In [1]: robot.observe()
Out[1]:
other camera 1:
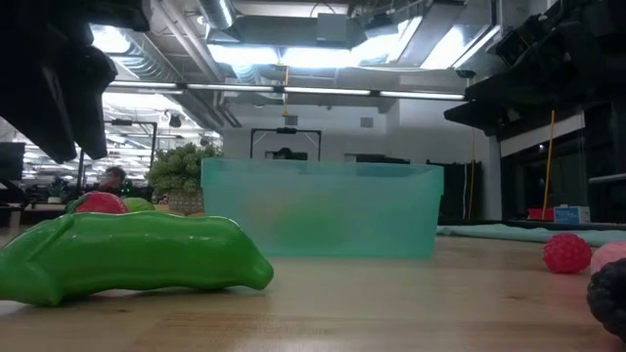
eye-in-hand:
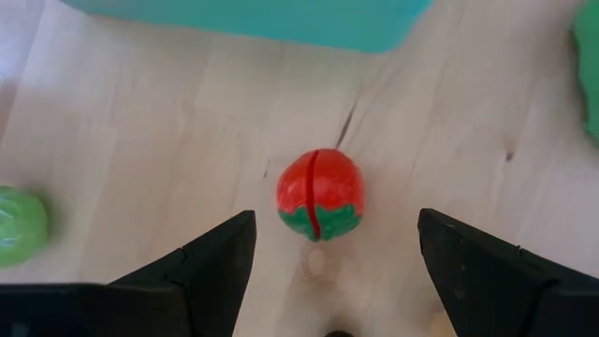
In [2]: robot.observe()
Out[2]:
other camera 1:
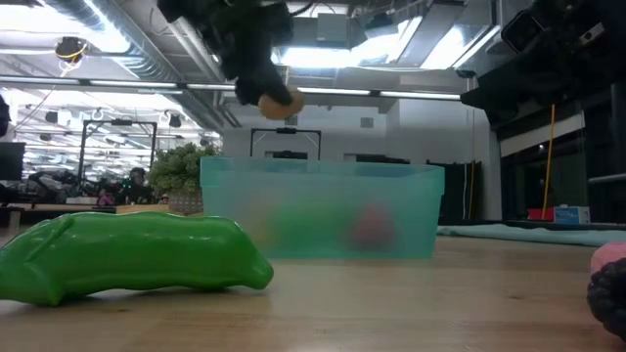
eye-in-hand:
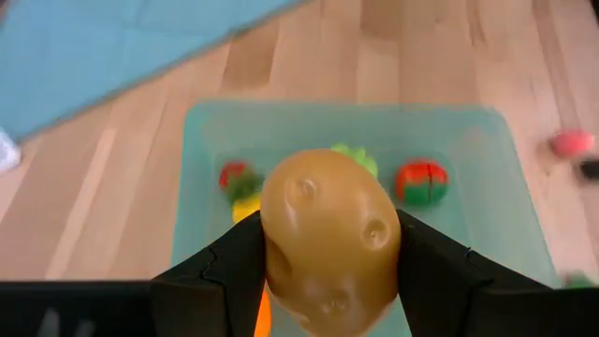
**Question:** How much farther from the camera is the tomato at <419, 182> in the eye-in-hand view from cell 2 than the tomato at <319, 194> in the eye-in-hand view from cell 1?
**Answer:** 11.5 centimeters

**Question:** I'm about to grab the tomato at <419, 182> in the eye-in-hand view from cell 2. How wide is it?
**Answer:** ~4.3 centimeters

